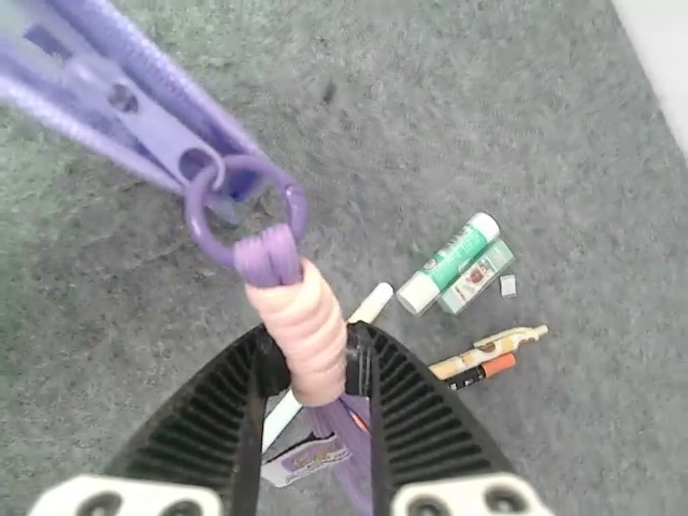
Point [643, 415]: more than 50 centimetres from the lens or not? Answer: No.
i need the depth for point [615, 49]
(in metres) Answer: Approximately 0.373 metres.
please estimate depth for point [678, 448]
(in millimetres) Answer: Approximately 389 millimetres.
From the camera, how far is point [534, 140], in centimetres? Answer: Approximately 35.7 centimetres.
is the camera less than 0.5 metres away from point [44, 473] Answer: Yes.
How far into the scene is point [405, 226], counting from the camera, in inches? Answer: Approximately 13.0 inches.
